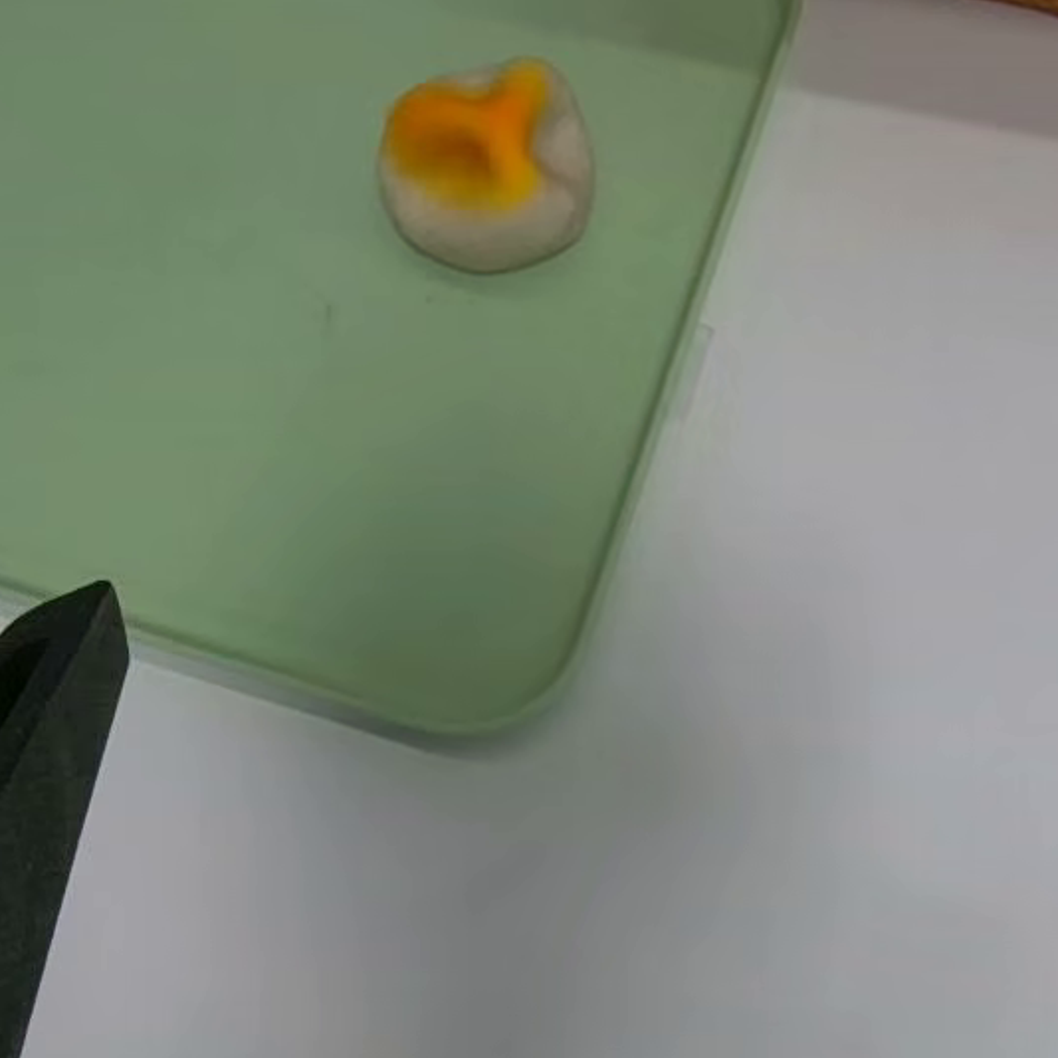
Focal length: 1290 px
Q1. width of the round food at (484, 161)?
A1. 5.9 cm.

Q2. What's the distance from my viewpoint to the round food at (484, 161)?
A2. 34.2 cm.

